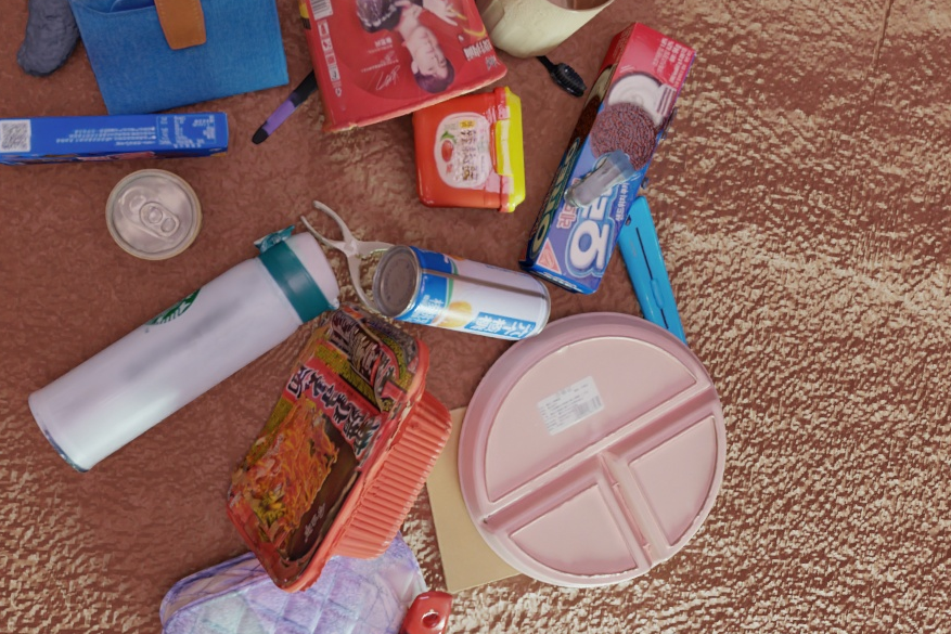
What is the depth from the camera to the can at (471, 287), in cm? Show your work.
Opposite edges: (372, 277), (549, 315)
Real size parallel to the image plane ≈ 13.4 cm
Size in pixels = √((549 - 372)² + (315 - 277)²) = 181 px
Focal length ≈ 1000 px
Distance = focal length × real size / size in pixels = 1000 × 13.4 / 181 = 74.0 cm
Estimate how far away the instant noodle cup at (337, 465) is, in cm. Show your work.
Opposite edges: (416, 338), (276, 586)
Real size parallel to the image plane ≈ 20.1 cm
Size in pixels = √((416 - 276)² + (586 - 338)²) = 285 px
Distance = focal length × real size / size in pixels = 1000 × 20.1 / 285 = 70.5 cm
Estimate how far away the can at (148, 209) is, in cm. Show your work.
Opposite edges: (105, 214), (202, 214)
Real size parallel to the image plane ≈ 6.6 cm
Size in pixels = 202 - 105 = 97 px
Distance = focal length × real size / size in pixels = 1000 × 6.6 / 97 = 68.0 cm
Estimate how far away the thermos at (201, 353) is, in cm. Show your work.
Opposite edges: (49, 439), (327, 259)
Real size parallel to the image plane ≈ 23.6 cm
Size in pixels = √((327 - 49)² + (439 - 259)²) = 331 px
Distance = focal length × real size / size in pixels = 1000 × 23.6 / 331 = 71.3 cm
